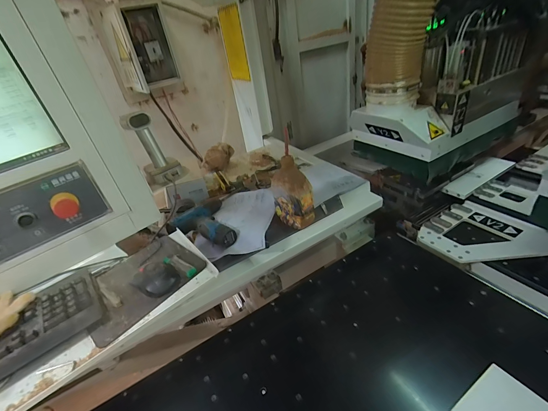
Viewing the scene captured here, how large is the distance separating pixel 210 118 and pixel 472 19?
2.101 metres

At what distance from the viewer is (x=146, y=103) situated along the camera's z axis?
2.216 meters

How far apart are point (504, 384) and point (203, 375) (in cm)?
57.3

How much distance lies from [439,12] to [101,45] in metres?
2.018

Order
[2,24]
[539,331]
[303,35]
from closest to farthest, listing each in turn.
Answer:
[2,24] < [539,331] < [303,35]

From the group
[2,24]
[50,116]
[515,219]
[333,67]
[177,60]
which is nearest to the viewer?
[2,24]

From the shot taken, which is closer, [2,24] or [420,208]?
[2,24]

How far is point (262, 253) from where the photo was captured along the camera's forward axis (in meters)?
0.703

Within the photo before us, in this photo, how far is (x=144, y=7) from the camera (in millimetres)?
1892

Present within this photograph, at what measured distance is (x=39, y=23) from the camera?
0.457m

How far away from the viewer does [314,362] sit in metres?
0.605

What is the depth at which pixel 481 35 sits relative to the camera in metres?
0.855

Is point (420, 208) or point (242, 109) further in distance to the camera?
point (242, 109)

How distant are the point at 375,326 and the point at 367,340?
0.039 metres

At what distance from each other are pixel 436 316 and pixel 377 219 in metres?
0.604

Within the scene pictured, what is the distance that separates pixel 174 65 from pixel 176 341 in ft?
6.485

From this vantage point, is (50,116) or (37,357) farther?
(50,116)

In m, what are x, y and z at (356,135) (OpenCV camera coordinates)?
(0.320, -0.273, 1.103)

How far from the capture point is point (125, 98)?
2.109 m

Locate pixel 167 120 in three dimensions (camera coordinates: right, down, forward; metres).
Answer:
(-0.866, -0.689, 2.304)

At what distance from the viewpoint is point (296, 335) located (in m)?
0.661

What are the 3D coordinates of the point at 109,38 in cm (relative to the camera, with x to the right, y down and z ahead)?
(-101.2, -102.4, 174.6)

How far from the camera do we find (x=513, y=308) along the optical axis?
2.091ft
